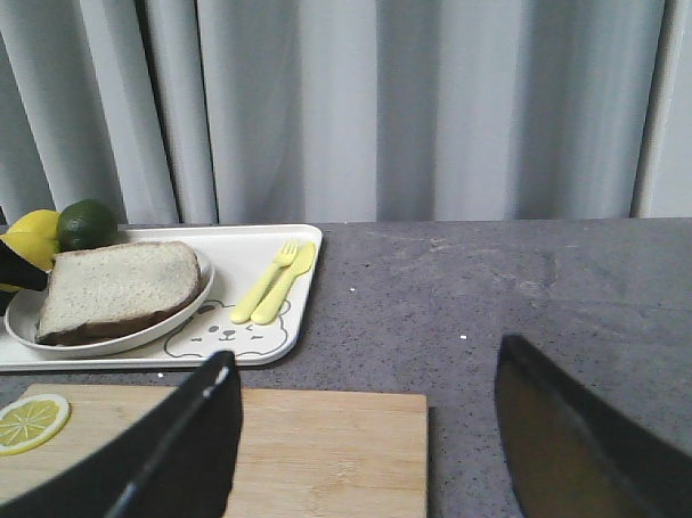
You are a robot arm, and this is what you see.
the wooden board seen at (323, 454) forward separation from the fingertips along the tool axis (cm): 21
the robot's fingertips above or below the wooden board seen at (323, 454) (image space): above
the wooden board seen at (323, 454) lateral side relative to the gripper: left
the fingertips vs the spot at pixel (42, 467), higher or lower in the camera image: higher
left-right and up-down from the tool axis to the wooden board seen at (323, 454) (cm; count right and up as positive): -3, -20
